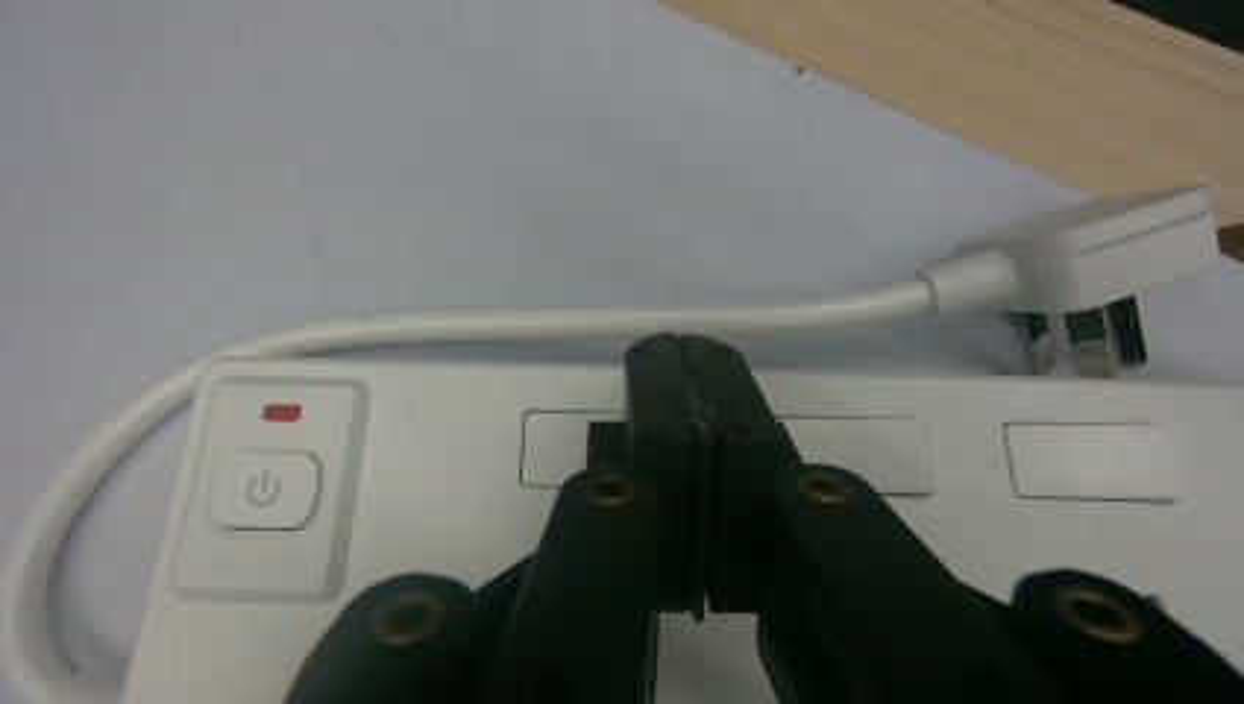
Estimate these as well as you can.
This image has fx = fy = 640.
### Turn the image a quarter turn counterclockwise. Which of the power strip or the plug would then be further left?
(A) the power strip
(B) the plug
(B) the plug

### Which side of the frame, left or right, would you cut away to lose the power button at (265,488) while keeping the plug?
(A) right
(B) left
(B) left

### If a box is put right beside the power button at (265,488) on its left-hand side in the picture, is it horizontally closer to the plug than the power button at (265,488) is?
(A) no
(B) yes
(A) no

